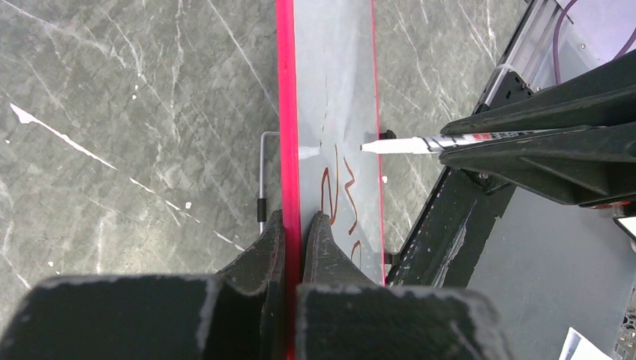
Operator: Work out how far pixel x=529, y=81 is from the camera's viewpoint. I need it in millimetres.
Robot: ~542 mm
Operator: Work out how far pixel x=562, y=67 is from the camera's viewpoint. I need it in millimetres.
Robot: ~577 mm
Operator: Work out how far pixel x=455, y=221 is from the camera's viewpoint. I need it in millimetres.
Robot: ~466 mm
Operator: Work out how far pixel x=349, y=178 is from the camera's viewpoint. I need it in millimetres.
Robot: ~218 mm
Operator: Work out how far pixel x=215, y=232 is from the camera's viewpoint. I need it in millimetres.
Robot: ~345 mm
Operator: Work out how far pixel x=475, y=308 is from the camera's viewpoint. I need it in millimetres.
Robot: ~36 mm
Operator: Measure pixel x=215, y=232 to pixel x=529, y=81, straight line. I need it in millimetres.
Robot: ~555 mm
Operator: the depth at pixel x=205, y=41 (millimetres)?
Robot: ~350 mm
